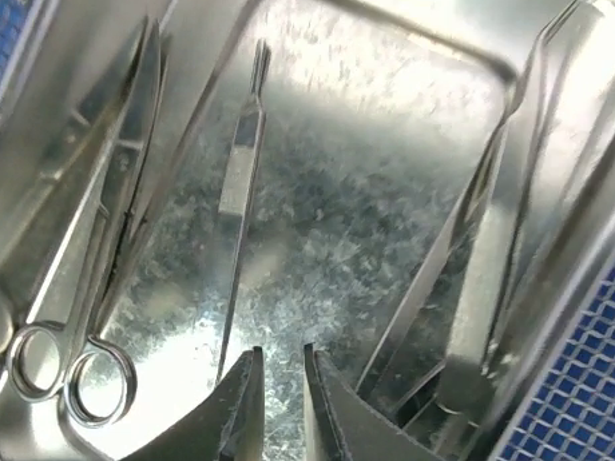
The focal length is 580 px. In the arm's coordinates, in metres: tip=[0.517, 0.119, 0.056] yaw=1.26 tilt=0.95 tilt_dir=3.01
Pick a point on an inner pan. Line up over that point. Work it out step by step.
Inner pan: at (314, 230)
Spot straight below the gripper: (310, 355)
Error right in the image ≈ 0.002 m
Error up in the image ≈ 0.039 m
Image right, in the arm's axes = (cos(yaw), sin(yaw)) = (cos(1.26), sin(1.26)) = (0.306, 0.952)
Image up, in the arm's axes = (-sin(yaw), cos(yaw)) = (-0.952, 0.306)
Move = error right × image right + error up × image up = 0.002 × (0.306, 0.952) + 0.039 × (-0.952, 0.306) = (-0.037, 0.014) m
Goal = tip + move = (0.517, 0.119) + (-0.037, 0.014) = (0.480, 0.133) m
Length of the move = √((-0.037)² + 0.014²) = 0.040 m
Lined up to begin with (within 0.02 m)? 0.040 ≥ 0.02, so no
